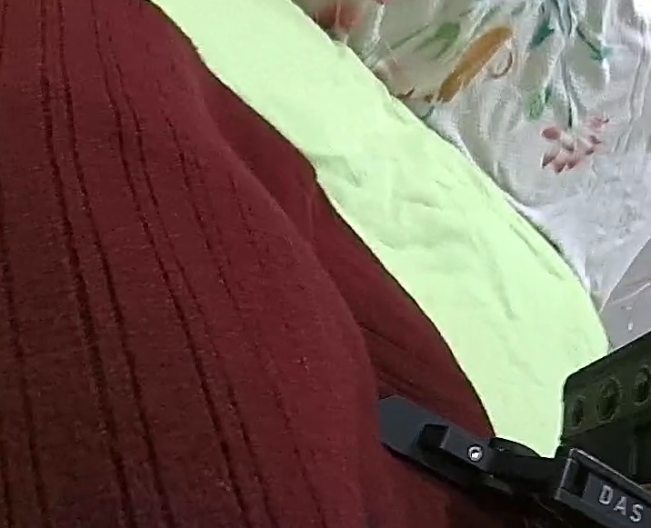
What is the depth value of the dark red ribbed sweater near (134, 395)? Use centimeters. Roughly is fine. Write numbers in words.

Seven centimetres

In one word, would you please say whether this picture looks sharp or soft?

Soft

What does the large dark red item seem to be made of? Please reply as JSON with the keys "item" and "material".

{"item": "dark red ribbed item", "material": "fabric"}

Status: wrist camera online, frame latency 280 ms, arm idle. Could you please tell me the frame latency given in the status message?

The frame latency is 280 ms.

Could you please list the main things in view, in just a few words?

Dark red ribbed fabric, light green cloth, floral-patterned white fabric, black gripper

